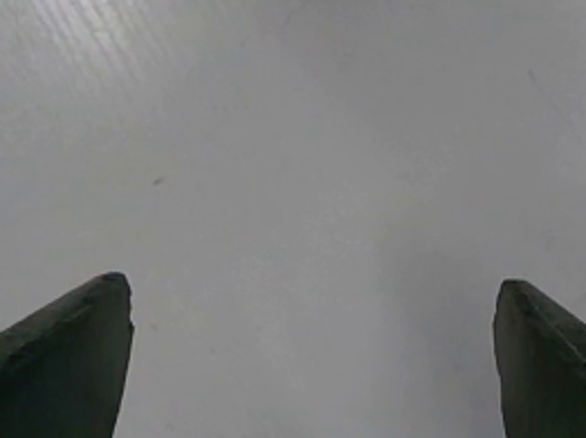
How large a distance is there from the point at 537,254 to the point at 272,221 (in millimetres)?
79

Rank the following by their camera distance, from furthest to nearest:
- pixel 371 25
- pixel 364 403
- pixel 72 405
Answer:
pixel 364 403 → pixel 371 25 → pixel 72 405

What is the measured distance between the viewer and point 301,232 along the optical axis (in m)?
0.263

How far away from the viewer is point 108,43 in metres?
0.260

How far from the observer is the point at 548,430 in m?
0.109

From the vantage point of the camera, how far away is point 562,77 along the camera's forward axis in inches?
9.70

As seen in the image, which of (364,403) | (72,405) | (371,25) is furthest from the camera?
(364,403)

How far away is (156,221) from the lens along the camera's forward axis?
0.878 ft

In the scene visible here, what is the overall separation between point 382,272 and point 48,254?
0.334ft

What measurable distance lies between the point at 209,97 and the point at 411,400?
109 mm

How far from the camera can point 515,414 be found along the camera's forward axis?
0.430 feet

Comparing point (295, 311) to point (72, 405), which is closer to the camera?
point (72, 405)

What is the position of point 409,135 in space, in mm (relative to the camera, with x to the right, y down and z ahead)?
(34, -24, 254)

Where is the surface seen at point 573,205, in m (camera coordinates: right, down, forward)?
(0.081, -0.004, 0.252)

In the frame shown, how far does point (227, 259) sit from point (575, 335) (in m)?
0.164

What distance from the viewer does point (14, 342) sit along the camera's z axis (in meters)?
0.113

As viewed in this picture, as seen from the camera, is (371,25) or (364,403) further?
(364,403)

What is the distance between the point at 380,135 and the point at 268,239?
0.045m

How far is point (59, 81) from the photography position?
26.4cm

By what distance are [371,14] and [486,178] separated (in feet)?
0.189

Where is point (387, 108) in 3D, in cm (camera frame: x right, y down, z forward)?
(2.7, -3.2, 25.4)

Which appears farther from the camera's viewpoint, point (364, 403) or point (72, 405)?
point (364, 403)

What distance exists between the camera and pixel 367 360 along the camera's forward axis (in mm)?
268
